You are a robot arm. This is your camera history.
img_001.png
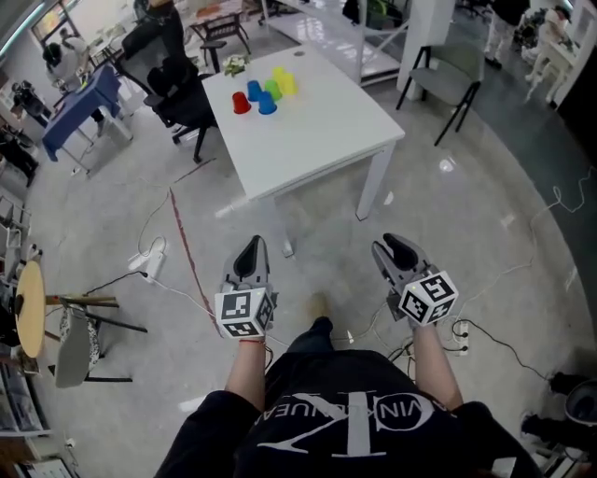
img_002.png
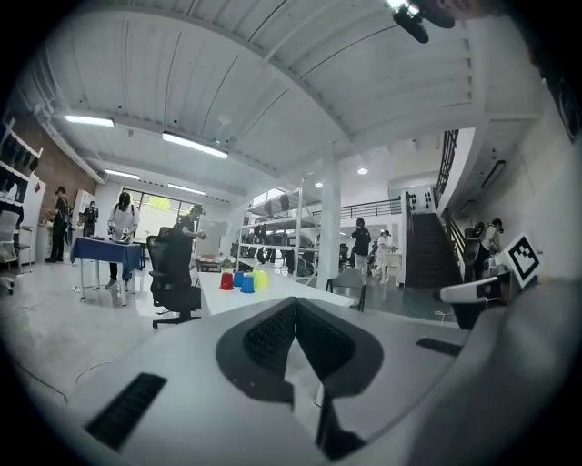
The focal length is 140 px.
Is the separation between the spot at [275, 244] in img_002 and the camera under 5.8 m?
yes
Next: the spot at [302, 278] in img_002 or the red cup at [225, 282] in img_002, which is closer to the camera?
the red cup at [225, 282] in img_002
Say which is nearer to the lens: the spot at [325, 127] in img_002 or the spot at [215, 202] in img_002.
the spot at [325, 127] in img_002
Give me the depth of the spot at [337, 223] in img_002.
2.06 m
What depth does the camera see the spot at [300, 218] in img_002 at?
1.84 m
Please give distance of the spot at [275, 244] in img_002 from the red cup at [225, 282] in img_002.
1.83 m
